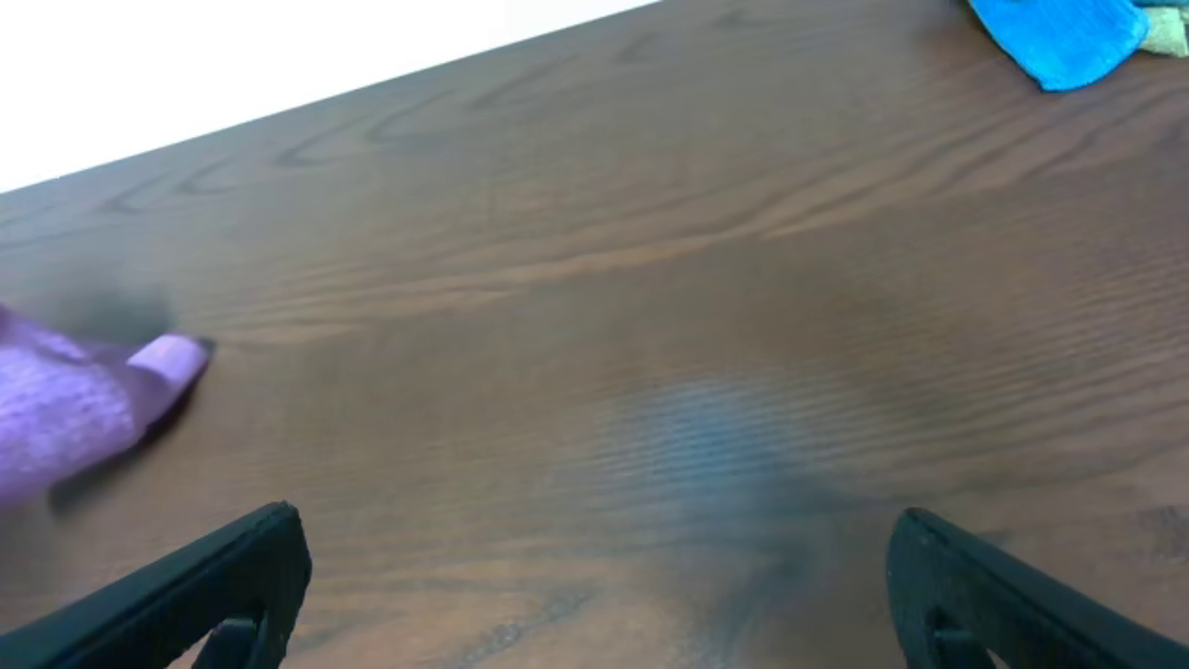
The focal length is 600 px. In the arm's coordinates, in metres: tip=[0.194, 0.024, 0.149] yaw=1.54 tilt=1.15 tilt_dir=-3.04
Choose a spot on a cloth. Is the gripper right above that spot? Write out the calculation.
Cloth: pixel (84, 398)
Where the gripper would land: below the image
Error right in the image ~ -0.308 m
Error up in the image ~ 0.142 m
Image right, in the arm's axes = (cos(yaw), sin(yaw)) = (cos(1.54), sin(1.54)) = (0.031, 1.000)
Image up, in the arm's axes = (-sin(yaw), cos(yaw)) = (-1.000, 0.031)
Move = error right * image right + error up * image up = -0.308 * (0.031, 1.000) + 0.142 * (-1.000, 0.031) = (-0.152, -0.304) m
Goal = tip + move = (0.194, 0.024) + (-0.152, -0.304) = (0.042, -0.280) m
Distance to move = sqrt((-0.152)**2 + (-0.304)**2) = 0.340 m
Lined up (within 0.02 m)? 0.340 >= 0.02, so no
